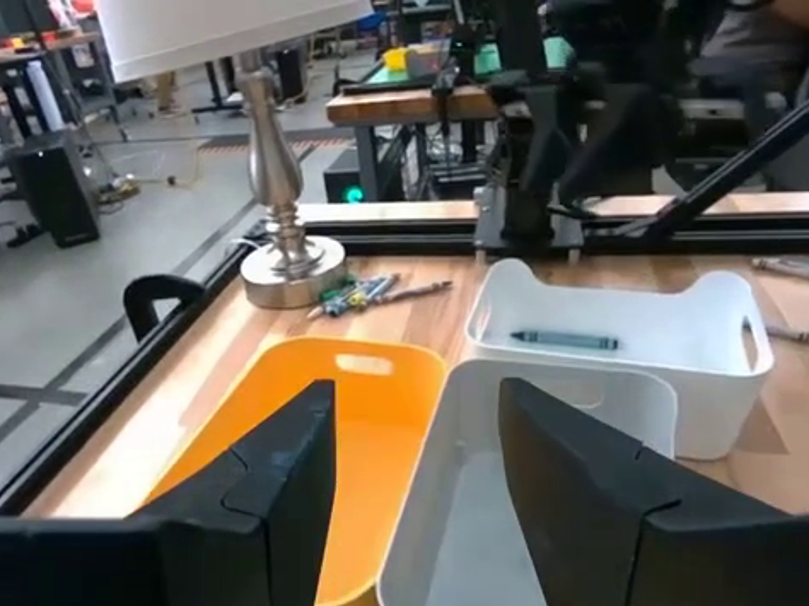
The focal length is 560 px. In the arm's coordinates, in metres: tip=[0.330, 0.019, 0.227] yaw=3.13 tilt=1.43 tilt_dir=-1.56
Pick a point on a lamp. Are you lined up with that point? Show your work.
Lamp: pixel (166, 34)
Where the gripper would land if it went straight down: below the image
Error right in the image ≈ -0.169 m
Error up in the image ≈ 0.402 m
Image right, in the arm's axes = (cos(yaw), sin(yaw)) = (cos(3.13), sin(3.13)) = (-1.000, 0.012)
Image up, in the arm's axes = (-sin(yaw), cos(yaw)) = (-0.012, -1.000)
Move = error right × image right + error up × image up = -0.169 × (-1.000, 0.012) + 0.402 × (-0.012, -1.000) = (0.164, -0.404) m
Target = tip + move = (0.330, 0.019) + (0.164, -0.404) = (0.494, -0.385) m
Length of the move = √(0.164² + (-0.404)²) = 0.436 m
Lined up (within 0.02 m)? 0.436 ≥ 0.02, so no
